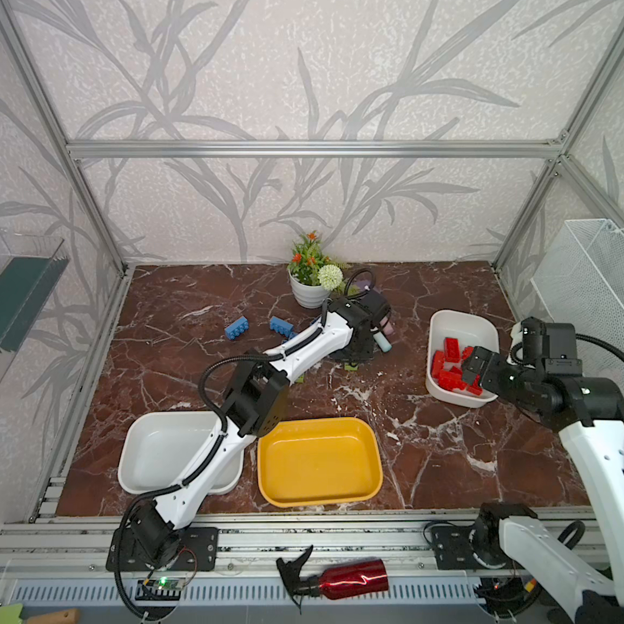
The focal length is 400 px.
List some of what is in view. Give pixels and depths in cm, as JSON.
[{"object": "red lego in tray", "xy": [451, 352], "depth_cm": 100.4}, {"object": "red lego cluster brick", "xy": [439, 356], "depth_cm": 103.5}, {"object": "potted flower plant", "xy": [311, 271], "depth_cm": 102.0}, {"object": "yellow tray", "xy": [315, 460], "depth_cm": 84.6}, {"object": "aluminium base rail", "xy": [250, 547], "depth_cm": 76.4}]
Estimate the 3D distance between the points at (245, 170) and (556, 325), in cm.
77.8
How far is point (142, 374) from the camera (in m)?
0.992
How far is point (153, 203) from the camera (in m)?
1.102
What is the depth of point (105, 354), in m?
1.035
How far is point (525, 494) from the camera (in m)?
0.814
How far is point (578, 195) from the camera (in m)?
0.897
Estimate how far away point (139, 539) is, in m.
0.660
